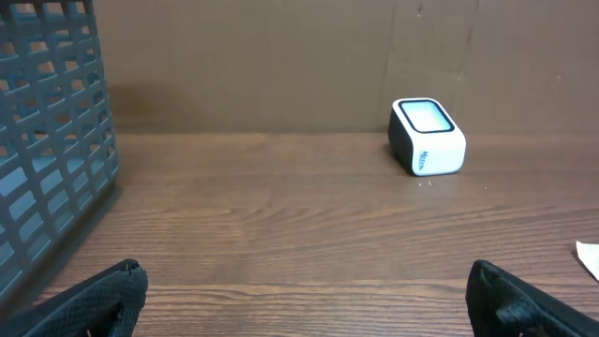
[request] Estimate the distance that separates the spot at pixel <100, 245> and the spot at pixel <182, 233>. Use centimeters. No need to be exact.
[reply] 9 centimeters
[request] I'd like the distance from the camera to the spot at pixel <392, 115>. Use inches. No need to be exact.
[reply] 20 inches
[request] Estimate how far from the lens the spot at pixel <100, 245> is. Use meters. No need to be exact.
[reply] 0.34 meters
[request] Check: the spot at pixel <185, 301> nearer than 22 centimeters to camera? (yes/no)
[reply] No
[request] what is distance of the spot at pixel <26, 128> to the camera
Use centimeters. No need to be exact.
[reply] 25 centimeters
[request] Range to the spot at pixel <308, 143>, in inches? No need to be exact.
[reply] 23 inches
